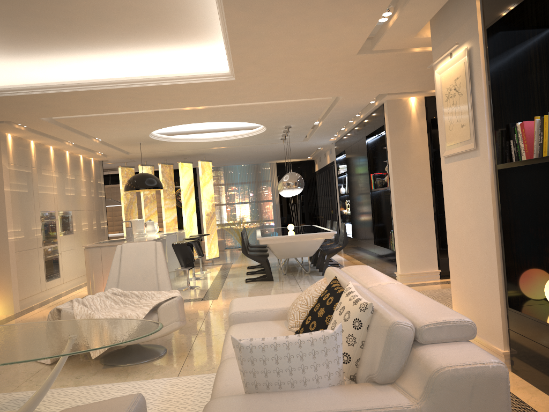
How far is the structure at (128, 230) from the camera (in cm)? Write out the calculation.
Opposite edges: (126, 220), (130, 242)
True size ≈ 35.4 cm
Size in pixels = √((130 - 126)² + (242 - 220)²) = 22 px
Focal length ≈ 480 px
Depth = focal length × true size / size in pixels = 480 × 35.4 / 22 = 772.4 cm
